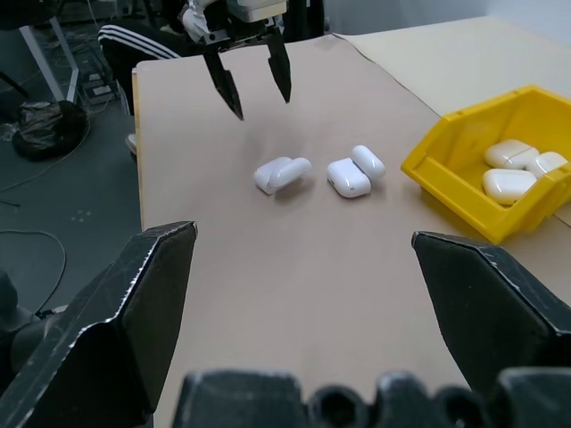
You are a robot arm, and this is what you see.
proximity winner the spot at pixel 496,279 vs the spot at pixel 525,175:
The spot at pixel 496,279.
the spot at pixel 541,234 / the spot at pixel 203,194 distance:
31.7 cm.
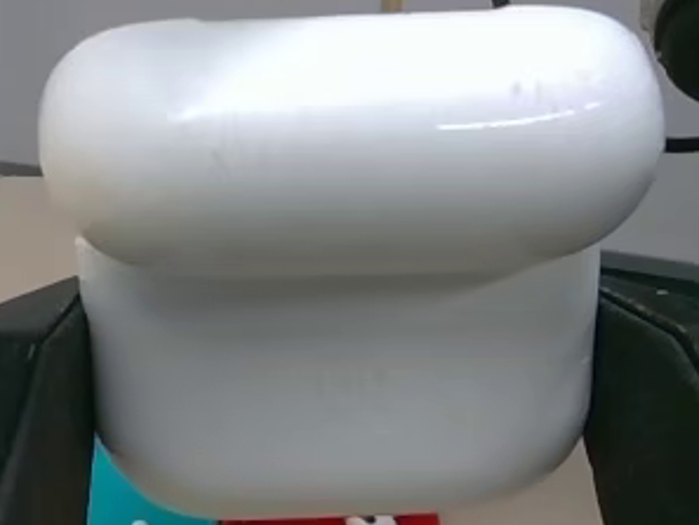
the spot at pixel 464,173 / the spot at pixel 142,165 distance:
2.5 cm.
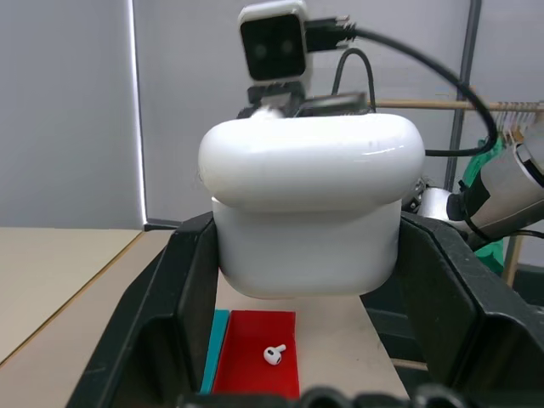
the spot at pixel 468,316 / the spot at pixel 439,204 distance:
33.5 cm.
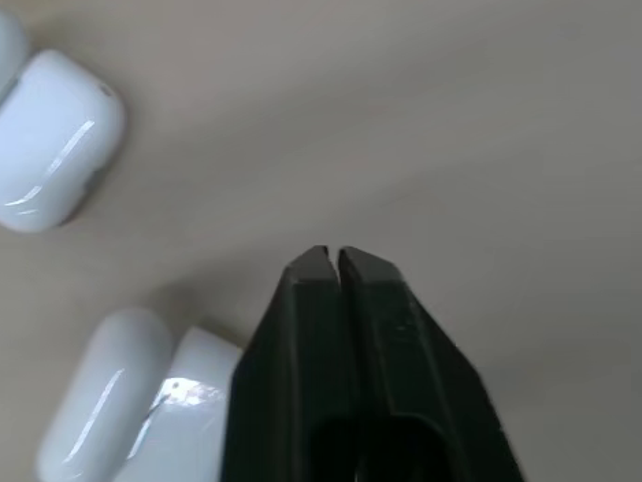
the spot at pixel 81,118 / the spot at pixel 278,318 distance:
9.5 cm.
